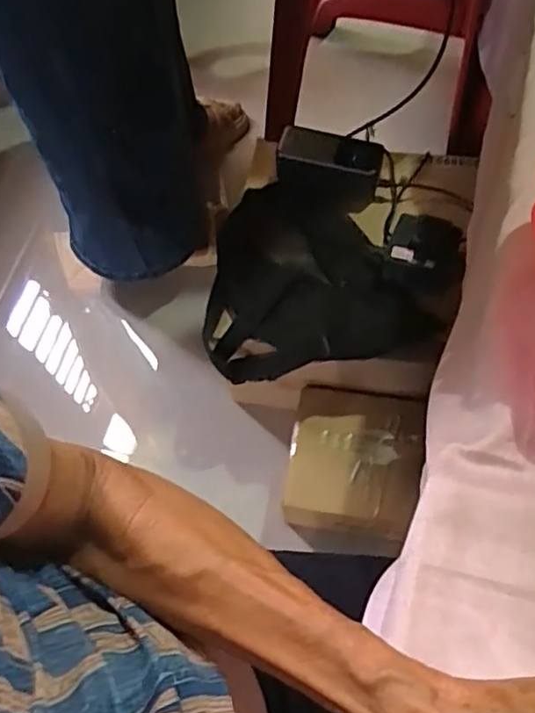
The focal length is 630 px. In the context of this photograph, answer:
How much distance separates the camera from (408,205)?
83.2 centimetres

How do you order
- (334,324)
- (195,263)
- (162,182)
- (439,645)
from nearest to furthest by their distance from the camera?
1. (439,645)
2. (334,324)
3. (162,182)
4. (195,263)

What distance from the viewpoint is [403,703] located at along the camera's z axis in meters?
0.244

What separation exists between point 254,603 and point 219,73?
47.16 inches

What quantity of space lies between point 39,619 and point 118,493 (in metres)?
0.075

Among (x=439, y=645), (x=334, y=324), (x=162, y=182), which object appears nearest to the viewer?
(x=439, y=645)

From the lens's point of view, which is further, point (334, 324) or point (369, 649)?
point (334, 324)

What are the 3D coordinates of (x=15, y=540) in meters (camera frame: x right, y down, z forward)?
(-0.121, 0.089, 0.304)

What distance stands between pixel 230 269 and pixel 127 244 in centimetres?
19.3

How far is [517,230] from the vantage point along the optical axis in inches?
17.13

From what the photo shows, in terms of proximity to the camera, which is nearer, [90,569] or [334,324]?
[90,569]

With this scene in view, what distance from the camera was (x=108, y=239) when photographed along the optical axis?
2.968ft

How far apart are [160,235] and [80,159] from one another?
16.4 cm

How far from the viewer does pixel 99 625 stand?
0.307 metres

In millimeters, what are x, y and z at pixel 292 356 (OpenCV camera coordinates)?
(31, 2, 733)

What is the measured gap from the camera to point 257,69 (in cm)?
128.4

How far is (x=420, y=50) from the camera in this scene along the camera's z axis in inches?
51.07

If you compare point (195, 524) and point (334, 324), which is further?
point (334, 324)

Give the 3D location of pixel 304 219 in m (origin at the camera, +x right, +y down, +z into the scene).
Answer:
(0.050, -0.176, 0.831)

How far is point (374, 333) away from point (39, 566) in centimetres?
49.7

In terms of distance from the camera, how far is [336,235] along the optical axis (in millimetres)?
816

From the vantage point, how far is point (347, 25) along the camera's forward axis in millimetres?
1282

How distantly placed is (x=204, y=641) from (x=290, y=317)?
19.59 inches
